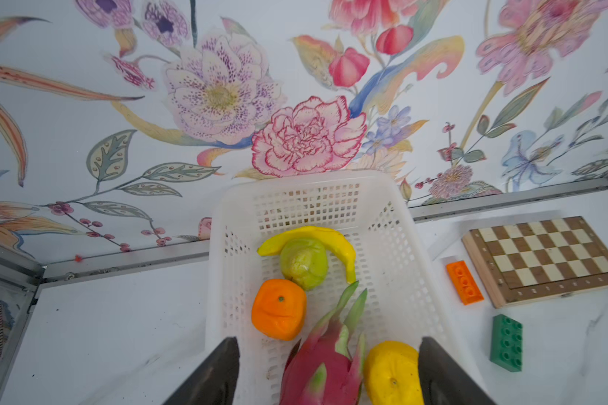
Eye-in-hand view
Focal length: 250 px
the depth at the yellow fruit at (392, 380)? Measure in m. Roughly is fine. 0.27m.
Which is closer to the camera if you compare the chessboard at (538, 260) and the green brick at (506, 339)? The green brick.
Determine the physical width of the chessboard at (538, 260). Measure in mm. 133mm.
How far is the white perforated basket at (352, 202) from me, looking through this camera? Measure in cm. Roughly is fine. 41cm.
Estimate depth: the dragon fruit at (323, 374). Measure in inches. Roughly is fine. 10in.
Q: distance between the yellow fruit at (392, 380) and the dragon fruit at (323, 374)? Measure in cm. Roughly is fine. 8cm.
